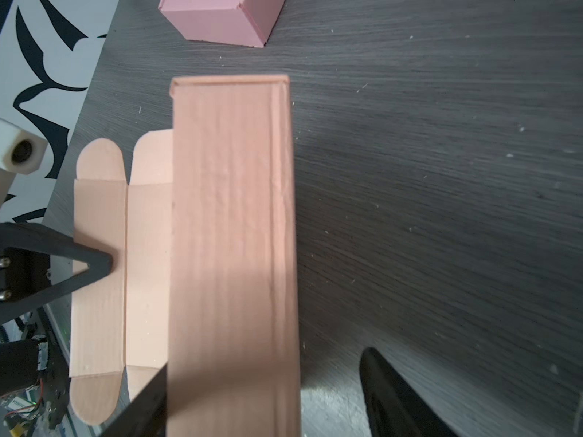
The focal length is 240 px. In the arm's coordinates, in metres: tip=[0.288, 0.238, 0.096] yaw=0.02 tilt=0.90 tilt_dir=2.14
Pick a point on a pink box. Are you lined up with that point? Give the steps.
Pink box: pixel (230, 22)
Spot straight below the gripper: (274, 360)
Gap right in the picture ~ -0.078 m
Gap up in the picture ~ 0.262 m
Picture right, in the arm's axes = (cos(yaw), sin(yaw)) = (cos(0.02), sin(0.02)) = (1.000, 0.020)
Picture up, in the arm's axes = (-sin(yaw), cos(yaw)) = (-0.020, 1.000)
Move = gap right * picture right + gap up * picture up = -0.078 * (1.000, 0.020) + 0.262 * (-0.020, 1.000) = (-0.083, 0.260) m
New position = tip + move = (0.288, 0.238) + (-0.083, 0.260) = (0.205, 0.498) m
Distance to move = sqrt((-0.083)**2 + 0.260**2) = 0.273 m
Lined up (within 0.02 m)? 0.273 >= 0.02, so no
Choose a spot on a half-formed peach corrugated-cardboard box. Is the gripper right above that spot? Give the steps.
Half-formed peach corrugated-cardboard box: pixel (194, 304)
Spot straight below the gripper: (274, 360)
Gap right in the picture ~ 0.000 m
Gap up in the picture ~ 0.021 m
Picture right, in the arm's axes = (cos(yaw), sin(yaw)) = (cos(0.02), sin(0.02)) = (1.000, 0.020)
Picture up, in the arm's axes = (-sin(yaw), cos(yaw)) = (-0.020, 1.000)
Move = gap right * picture right + gap up * picture up = 0.000 * (1.000, 0.020) + 0.021 * (-0.020, 1.000) = (0.000, 0.021) m
New position = tip + move = (0.288, 0.238) + (0.000, 0.021) = (0.288, 0.259) m
Distance to move = sqrt(0.000**2 + 0.021**2) = 0.021 m
Lined up (within 0.02 m)? 0.021 >= 0.02, so no
